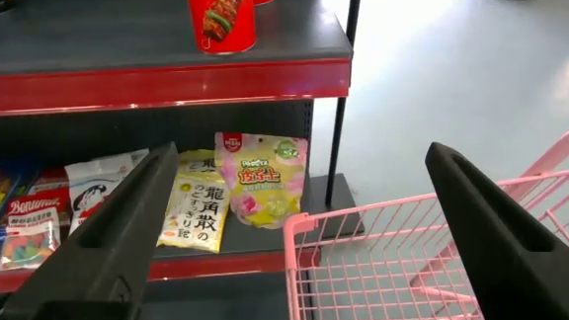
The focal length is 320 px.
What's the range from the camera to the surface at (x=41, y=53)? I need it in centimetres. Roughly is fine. 36cm.
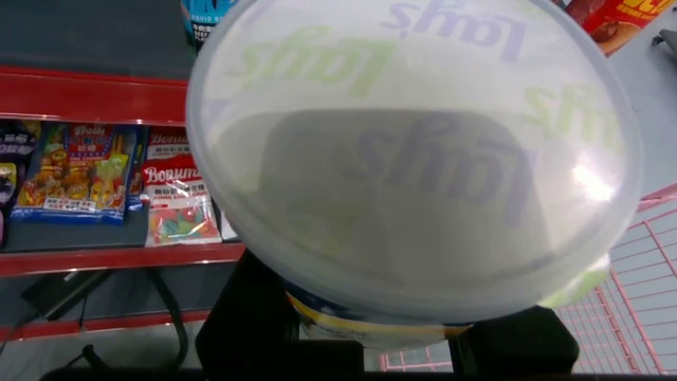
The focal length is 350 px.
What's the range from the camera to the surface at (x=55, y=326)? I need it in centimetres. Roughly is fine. 86cm.
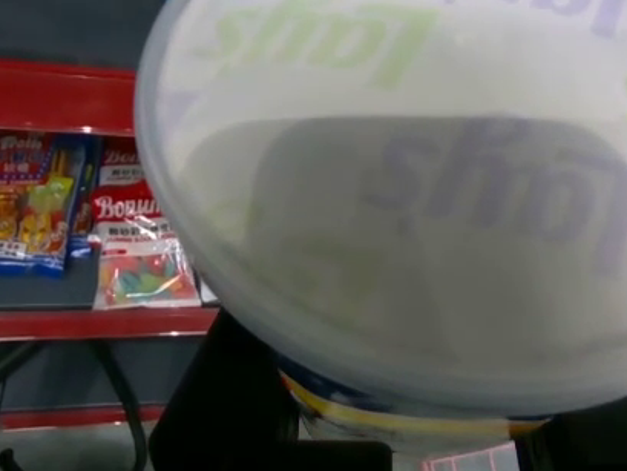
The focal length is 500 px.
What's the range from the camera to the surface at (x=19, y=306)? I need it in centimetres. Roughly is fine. 64cm.
